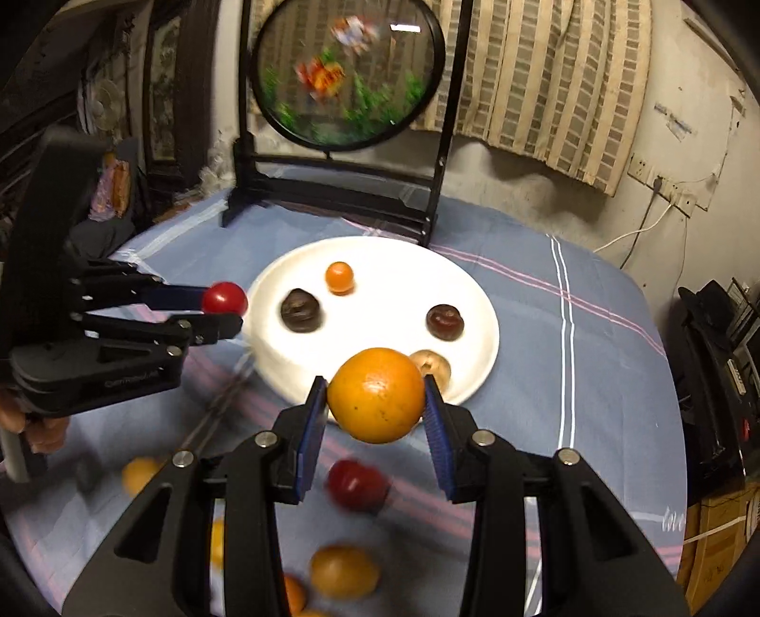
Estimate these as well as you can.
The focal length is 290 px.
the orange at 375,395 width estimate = 0.036 metres
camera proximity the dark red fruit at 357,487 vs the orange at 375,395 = the orange
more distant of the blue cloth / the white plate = the white plate
